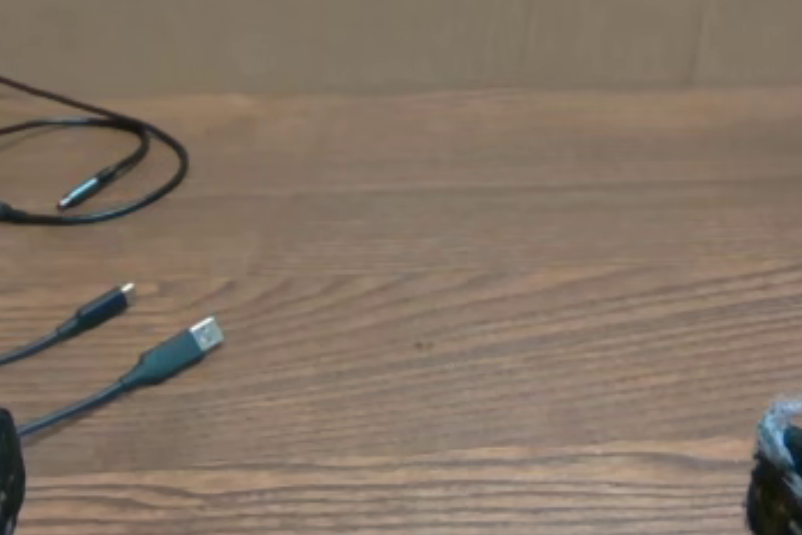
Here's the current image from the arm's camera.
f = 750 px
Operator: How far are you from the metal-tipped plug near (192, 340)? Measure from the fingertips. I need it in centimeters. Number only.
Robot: 26.5
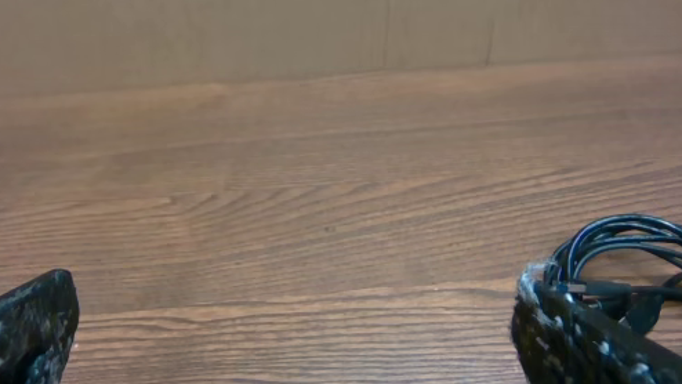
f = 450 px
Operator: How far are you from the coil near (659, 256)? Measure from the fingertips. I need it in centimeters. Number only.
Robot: 33.9
